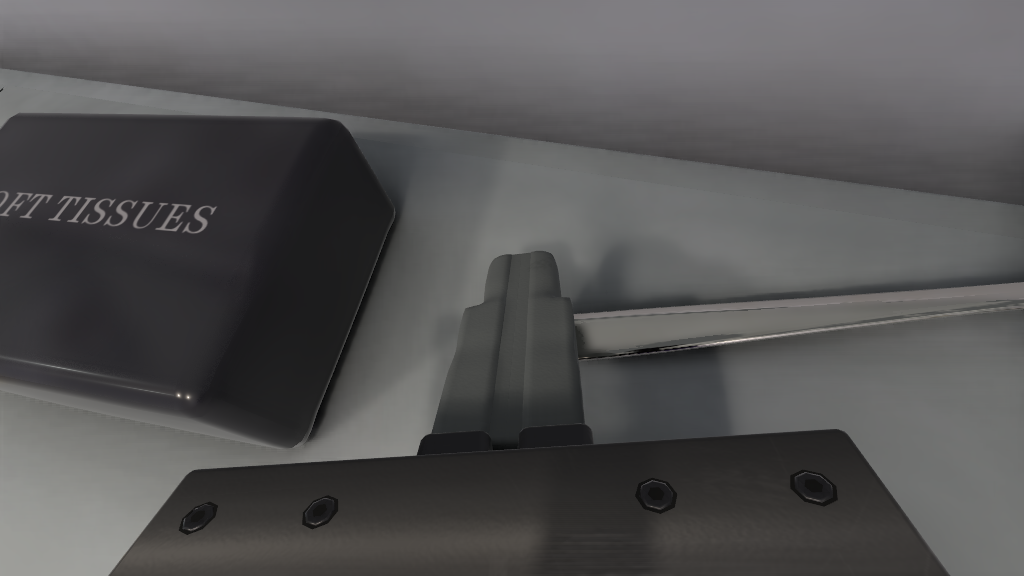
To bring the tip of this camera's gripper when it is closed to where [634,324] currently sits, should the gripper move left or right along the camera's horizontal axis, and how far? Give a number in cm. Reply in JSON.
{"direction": "right", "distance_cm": 3.8}

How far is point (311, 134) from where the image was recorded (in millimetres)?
166

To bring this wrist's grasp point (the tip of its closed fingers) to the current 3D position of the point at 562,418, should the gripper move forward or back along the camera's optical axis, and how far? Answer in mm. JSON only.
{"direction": "back", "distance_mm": 70}

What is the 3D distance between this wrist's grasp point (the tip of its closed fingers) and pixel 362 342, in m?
0.078

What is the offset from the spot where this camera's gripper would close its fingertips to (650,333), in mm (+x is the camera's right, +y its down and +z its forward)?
(43, 15, 13)

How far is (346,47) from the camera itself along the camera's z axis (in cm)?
25.7

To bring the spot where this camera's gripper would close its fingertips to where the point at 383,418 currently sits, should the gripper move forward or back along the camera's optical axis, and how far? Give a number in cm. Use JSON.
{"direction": "forward", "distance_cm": 2.0}

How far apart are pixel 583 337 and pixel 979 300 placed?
11.7 cm

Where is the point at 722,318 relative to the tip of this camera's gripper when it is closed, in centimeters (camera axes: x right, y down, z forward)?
(6.6, 0.9, 0.7)

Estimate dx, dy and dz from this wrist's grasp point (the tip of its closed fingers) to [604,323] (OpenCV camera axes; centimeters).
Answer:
(2.8, 1.2, 1.8)

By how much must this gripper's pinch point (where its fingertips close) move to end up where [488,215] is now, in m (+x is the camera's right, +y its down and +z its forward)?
(-0.016, -0.033, 0.058)

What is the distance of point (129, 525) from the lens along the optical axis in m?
0.170

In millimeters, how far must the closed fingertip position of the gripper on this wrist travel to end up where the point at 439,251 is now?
67

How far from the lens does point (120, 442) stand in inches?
7.37

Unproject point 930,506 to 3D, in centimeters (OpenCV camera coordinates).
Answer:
(11.8, 6.2, 13.4)

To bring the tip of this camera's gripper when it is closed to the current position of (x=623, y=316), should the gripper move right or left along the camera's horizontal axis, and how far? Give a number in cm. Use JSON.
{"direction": "right", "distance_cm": 3.5}

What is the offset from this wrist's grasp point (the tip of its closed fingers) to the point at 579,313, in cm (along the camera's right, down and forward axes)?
(2.1, 0.9, 2.8)

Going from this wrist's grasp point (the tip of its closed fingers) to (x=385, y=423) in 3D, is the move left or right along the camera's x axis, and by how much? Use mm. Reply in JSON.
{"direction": "left", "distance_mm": 51}
